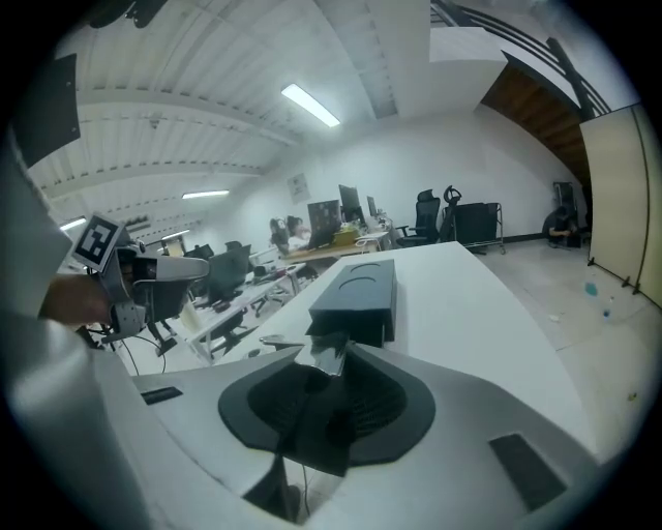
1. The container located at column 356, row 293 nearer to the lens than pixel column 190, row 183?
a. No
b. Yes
b. Yes
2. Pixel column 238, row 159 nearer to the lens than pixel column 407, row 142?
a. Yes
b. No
b. No
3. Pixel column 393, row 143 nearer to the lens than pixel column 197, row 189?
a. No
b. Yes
b. Yes
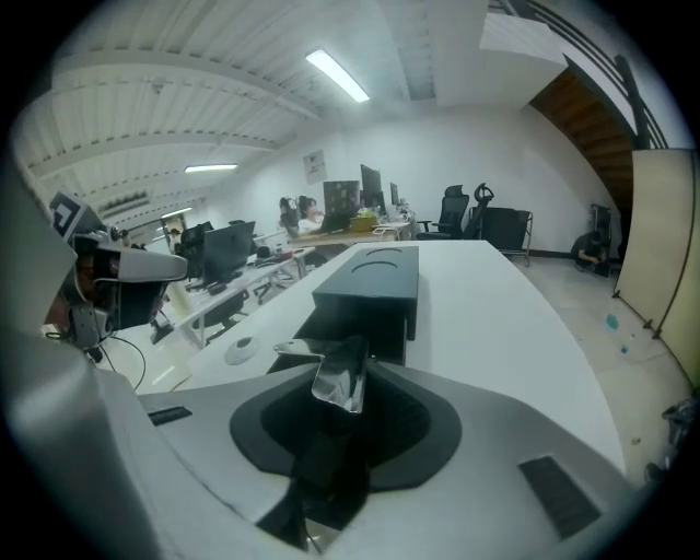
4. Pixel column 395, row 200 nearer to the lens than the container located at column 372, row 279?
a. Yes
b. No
b. No
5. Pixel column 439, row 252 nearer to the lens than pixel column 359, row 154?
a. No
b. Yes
b. Yes
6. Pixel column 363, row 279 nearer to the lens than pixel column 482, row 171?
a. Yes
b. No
a. Yes
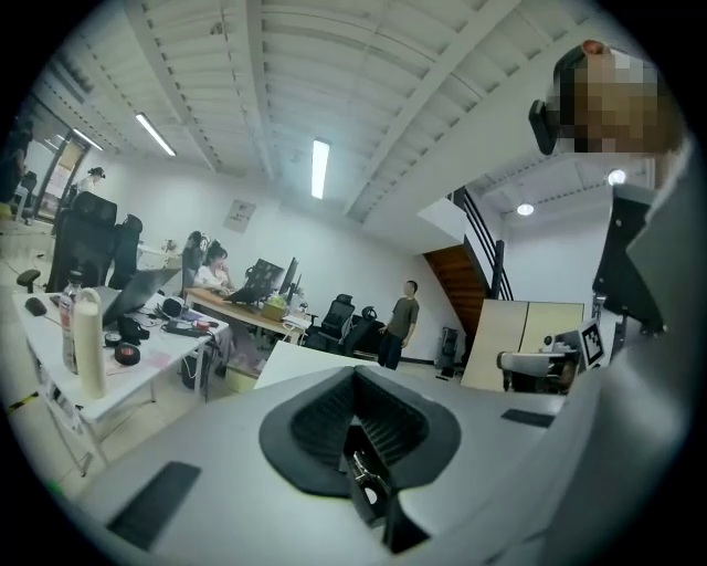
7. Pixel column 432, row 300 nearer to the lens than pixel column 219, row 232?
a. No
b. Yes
a. No
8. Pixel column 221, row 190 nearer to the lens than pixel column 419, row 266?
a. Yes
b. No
a. Yes
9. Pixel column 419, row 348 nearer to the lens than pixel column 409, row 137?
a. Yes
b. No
b. No
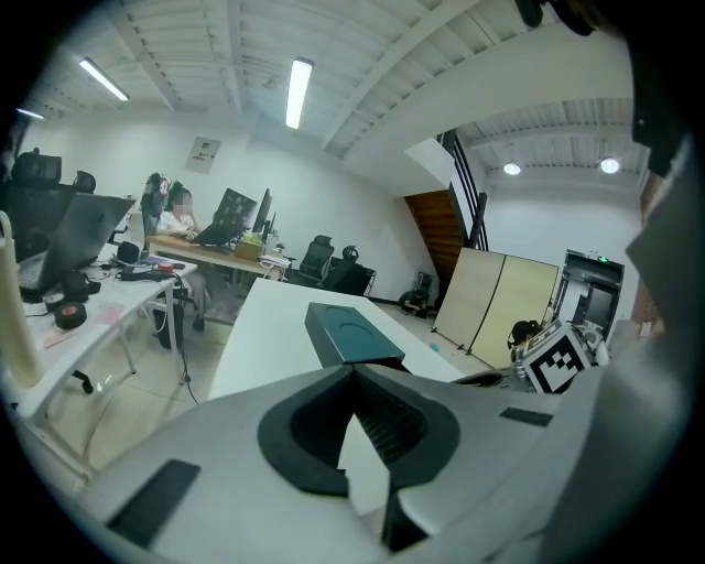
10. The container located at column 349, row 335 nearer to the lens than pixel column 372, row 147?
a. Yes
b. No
a. Yes
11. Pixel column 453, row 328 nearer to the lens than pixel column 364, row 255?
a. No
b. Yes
b. Yes
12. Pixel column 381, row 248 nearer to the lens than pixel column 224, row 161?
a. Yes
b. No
b. No
